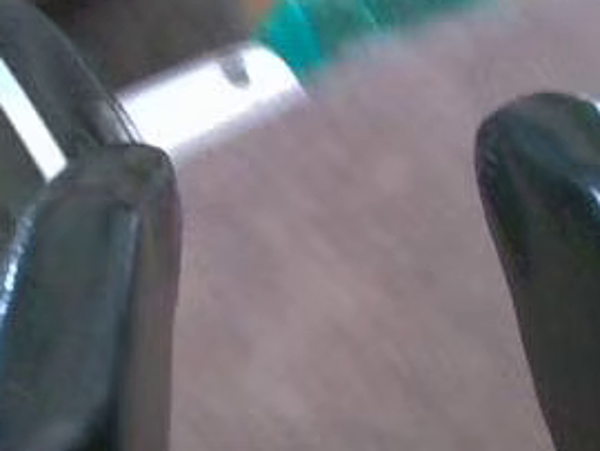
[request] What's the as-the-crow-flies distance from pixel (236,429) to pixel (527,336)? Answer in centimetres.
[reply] roughly 15.3 cm
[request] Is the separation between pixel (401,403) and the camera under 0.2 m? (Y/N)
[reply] N
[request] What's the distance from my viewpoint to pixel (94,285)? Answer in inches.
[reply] roughly 2.6 in
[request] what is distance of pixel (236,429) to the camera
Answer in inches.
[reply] roughly 9.4 in
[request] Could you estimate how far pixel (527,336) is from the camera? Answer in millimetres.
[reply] roughly 97 mm
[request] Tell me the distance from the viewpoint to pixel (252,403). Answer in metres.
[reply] roughly 0.240 m
